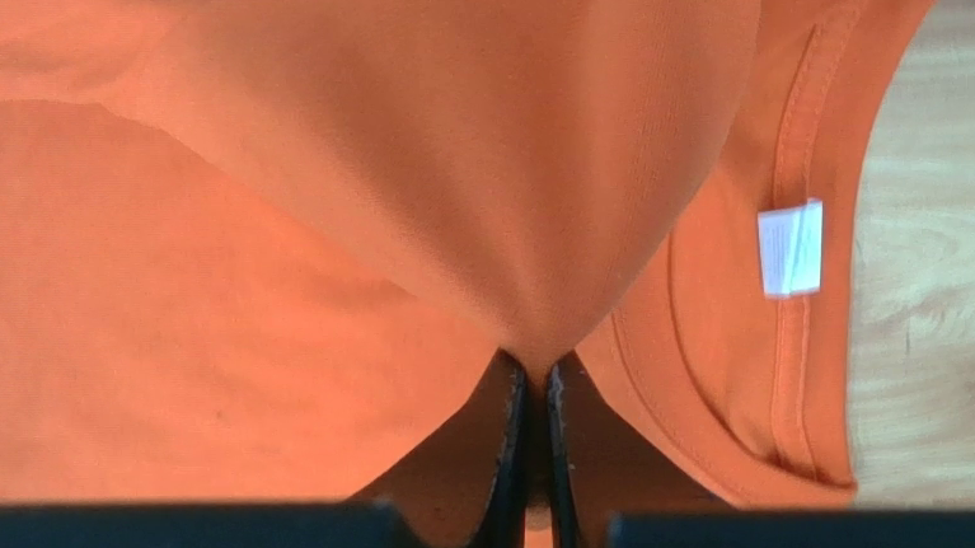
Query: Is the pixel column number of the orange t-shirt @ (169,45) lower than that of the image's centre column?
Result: Yes
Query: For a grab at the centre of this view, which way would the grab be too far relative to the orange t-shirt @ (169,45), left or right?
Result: Right
